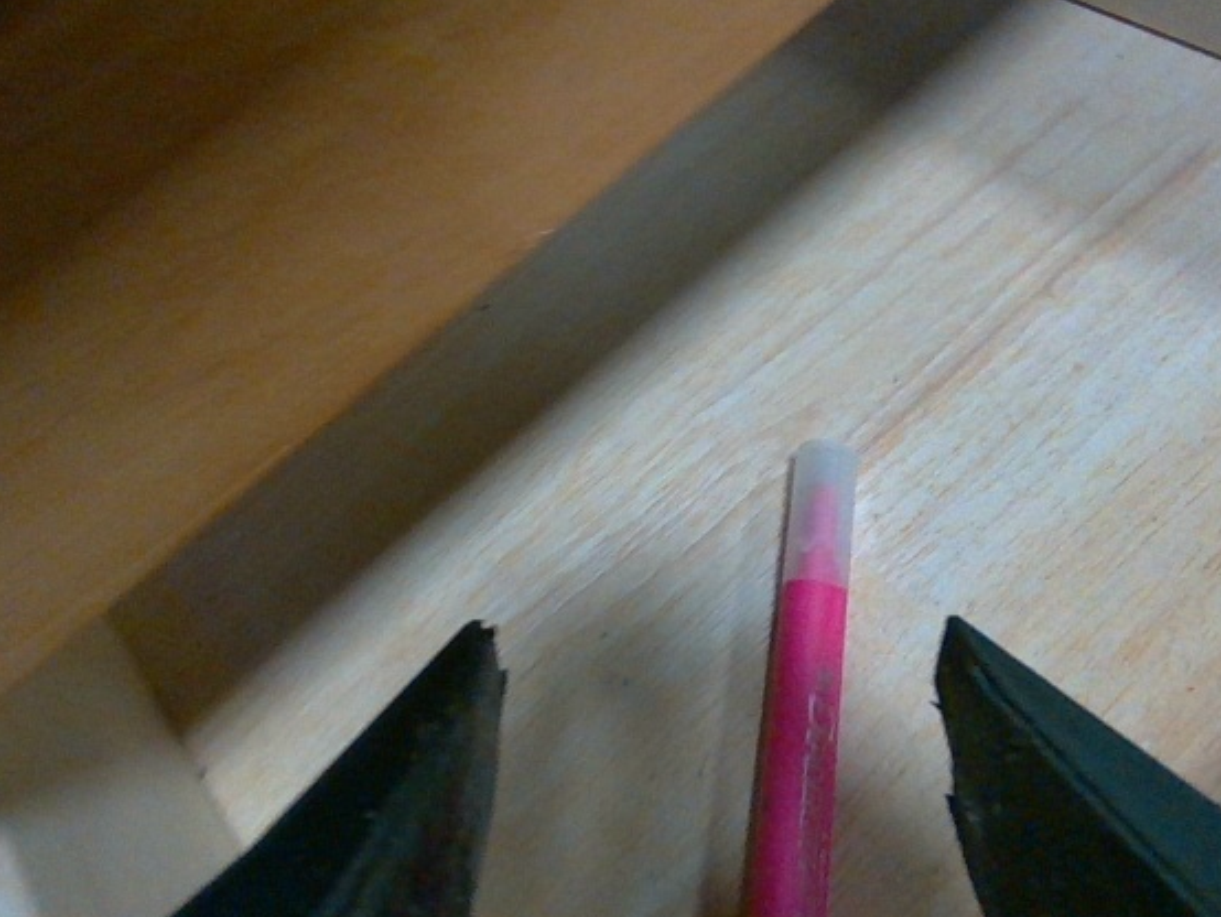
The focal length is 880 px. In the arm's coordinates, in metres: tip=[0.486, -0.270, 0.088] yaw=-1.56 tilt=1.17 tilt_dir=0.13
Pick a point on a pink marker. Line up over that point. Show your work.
Pink marker: pixel (790, 847)
Where the gripper would land: (787, 840)
Error right in the image ≈ 0.000 m
Error up in the image ≈ -0.001 m
Image right, in the arm's axes = (cos(yaw), sin(yaw)) = (cos(-1.56), sin(-1.56)) = (0.011, -1.000)
Image up, in the arm's axes = (-sin(yaw), cos(yaw)) = (1.000, 0.011)
Move = error right * image right + error up * image up = 0.000 * (0.011, -1.000) + (-0.001) * (1.000, 0.011) = (-0.001, 0.000) m
Goal = tip + move = (0.486, -0.270) + (-0.001, 0.000) = (0.485, -0.270) m
Distance to move = sqrt((-0.001)^2 + 0.000^2) = 0.001 m
Lined up already (within 0.02 m)? 0.001 < 0.02, so yes
